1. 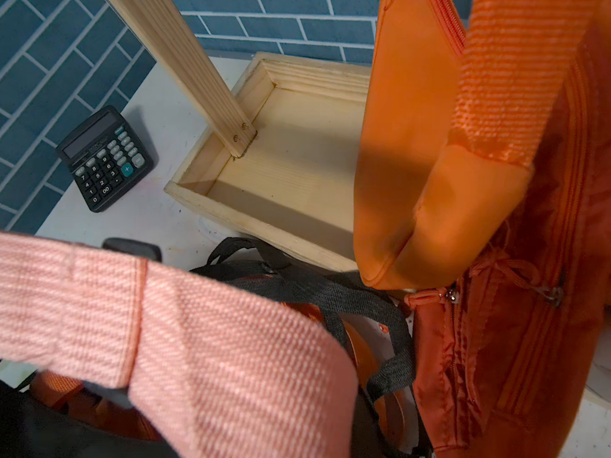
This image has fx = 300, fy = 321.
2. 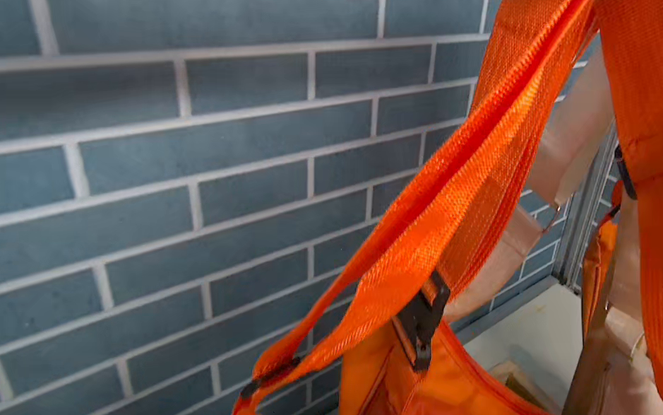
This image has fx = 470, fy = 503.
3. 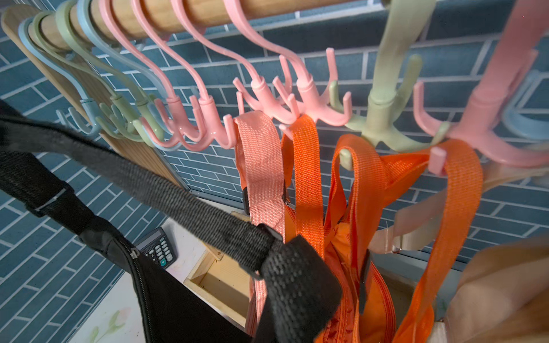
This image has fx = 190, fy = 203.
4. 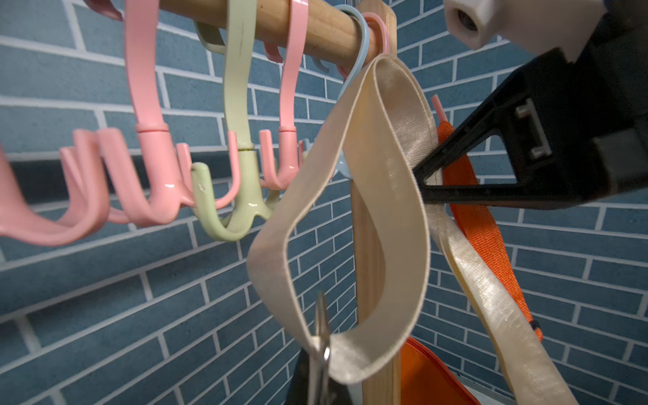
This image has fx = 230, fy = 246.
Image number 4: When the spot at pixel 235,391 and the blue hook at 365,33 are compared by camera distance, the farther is the spot at pixel 235,391.
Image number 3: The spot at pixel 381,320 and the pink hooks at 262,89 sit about 41 cm from each other.
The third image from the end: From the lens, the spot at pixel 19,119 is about 30 cm away.
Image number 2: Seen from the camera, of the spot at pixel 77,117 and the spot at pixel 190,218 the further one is the spot at pixel 190,218.
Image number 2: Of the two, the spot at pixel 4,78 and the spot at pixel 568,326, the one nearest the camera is the spot at pixel 4,78.
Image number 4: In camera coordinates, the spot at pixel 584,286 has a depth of 39 cm.
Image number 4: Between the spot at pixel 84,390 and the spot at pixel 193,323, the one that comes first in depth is the spot at pixel 84,390.
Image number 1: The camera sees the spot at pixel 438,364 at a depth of 21 cm.
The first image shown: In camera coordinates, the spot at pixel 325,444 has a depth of 6 cm.
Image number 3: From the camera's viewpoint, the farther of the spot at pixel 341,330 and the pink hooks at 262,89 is the spot at pixel 341,330.
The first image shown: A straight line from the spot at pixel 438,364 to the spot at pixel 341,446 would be 19 cm long.
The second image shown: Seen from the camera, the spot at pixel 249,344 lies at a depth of 46 cm.
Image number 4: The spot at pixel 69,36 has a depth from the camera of 21 cm.
